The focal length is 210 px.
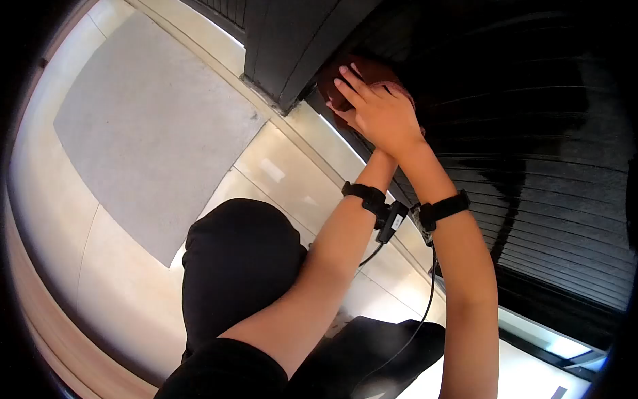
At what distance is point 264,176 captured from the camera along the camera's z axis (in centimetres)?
52.0

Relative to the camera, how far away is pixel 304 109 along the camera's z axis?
45.9 centimetres

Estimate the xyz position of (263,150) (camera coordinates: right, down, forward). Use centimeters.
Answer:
(-14.3, -12.6, 51.3)

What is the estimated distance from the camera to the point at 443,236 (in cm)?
21.3

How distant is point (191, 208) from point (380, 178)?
444 mm

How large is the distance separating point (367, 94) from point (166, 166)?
500 millimetres

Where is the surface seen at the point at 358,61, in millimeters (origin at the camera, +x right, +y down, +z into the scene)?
(52, -185, 233)

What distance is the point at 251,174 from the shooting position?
50.6 centimetres

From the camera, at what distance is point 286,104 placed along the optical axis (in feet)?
1.411

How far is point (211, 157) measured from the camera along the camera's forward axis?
18.40 inches

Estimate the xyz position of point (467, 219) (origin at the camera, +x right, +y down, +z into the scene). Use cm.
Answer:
(17.3, 2.1, 19.8)

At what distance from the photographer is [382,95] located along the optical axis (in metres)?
0.255

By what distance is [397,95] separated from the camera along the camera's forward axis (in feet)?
0.811

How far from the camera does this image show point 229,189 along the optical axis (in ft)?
1.608
